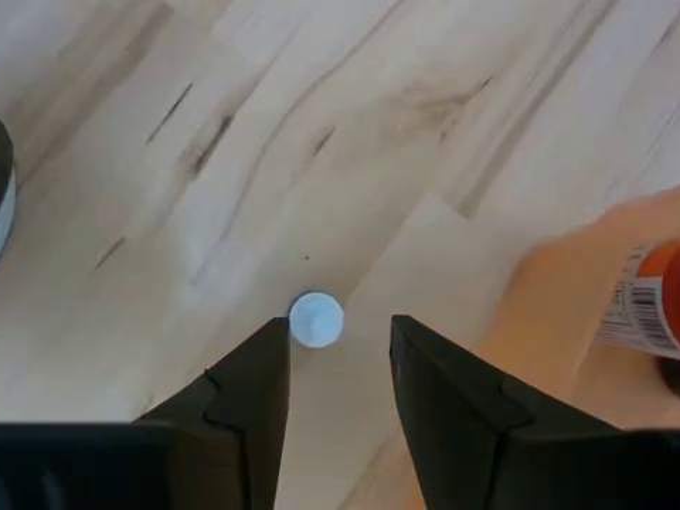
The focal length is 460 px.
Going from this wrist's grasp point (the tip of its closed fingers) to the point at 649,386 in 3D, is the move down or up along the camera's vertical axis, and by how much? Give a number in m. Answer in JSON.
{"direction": "down", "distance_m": 0.032}

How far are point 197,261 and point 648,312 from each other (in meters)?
0.145

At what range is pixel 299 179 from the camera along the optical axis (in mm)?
182

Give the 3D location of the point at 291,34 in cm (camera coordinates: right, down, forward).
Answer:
(-2.0, -8.9, 18.5)

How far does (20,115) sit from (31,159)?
0.018 metres

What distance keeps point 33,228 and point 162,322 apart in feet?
0.205

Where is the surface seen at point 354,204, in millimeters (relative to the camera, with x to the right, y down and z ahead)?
(5, -20, 184)

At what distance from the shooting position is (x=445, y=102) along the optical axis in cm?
19.1

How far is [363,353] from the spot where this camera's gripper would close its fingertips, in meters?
0.073

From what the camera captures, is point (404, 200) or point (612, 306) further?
point (404, 200)

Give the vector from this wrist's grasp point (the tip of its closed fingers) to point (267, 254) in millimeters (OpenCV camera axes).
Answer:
(-30, -21, 69)

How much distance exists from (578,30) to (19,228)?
0.790ft

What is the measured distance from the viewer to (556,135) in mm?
195

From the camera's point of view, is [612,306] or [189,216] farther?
[189,216]

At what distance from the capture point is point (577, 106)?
0.197m

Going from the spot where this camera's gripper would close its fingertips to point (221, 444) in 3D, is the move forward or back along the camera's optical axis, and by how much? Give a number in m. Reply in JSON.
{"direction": "back", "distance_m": 0.059}

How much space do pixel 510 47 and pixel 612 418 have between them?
15.5 centimetres

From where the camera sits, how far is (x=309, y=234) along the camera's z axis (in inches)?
7.13

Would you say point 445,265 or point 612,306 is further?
point 445,265

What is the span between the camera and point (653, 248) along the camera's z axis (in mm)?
129

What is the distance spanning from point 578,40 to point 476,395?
18.8 cm

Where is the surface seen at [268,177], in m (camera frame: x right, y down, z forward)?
(-0.029, -0.031, 0.181)

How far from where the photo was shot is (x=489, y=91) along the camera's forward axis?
19.3 cm

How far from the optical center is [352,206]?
184mm

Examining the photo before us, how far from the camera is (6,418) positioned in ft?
0.537
